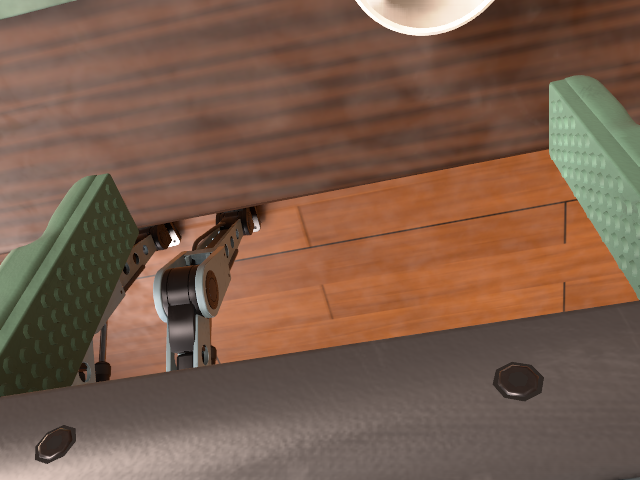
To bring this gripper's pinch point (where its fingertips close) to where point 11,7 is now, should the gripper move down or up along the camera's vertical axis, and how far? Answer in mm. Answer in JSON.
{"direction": "up", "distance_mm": 138}

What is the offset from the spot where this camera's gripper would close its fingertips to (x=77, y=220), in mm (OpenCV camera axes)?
(-57, 15, -16)

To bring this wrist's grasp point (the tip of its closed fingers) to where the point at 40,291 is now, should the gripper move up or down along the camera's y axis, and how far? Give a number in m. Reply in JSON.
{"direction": "down", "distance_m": 0.030}

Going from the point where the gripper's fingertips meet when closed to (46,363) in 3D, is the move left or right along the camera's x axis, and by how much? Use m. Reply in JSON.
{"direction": "left", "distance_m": 0.055}

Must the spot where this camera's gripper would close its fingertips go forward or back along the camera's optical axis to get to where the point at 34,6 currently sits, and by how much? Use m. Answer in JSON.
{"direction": "forward", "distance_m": 0.248}

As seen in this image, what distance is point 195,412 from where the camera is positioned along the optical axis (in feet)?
0.21

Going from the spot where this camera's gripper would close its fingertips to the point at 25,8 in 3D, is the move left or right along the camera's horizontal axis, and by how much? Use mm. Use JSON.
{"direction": "left", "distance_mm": 202}

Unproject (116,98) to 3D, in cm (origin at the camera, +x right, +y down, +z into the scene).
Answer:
(-15.3, -10.7, 44.5)

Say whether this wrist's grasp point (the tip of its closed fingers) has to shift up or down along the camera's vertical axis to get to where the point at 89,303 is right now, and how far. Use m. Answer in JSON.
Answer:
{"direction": "down", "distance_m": 0.034}

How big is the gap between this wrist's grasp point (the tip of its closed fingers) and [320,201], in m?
1.27

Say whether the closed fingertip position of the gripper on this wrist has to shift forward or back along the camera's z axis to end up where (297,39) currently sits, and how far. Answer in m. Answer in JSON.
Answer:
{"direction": "forward", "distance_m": 0.265}

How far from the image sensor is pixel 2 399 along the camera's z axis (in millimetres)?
74

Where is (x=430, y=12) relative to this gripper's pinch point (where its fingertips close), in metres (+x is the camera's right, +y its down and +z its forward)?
(0.062, -0.110, 0.185)

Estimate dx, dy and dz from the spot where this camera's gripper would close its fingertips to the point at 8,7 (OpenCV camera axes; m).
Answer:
(-0.213, -0.138, 0.249)

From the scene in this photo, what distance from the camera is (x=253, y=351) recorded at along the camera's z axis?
174.1 centimetres

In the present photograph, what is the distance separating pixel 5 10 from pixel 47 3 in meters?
0.03

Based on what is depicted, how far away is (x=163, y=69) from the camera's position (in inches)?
16.96

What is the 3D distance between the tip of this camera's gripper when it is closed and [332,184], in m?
0.34
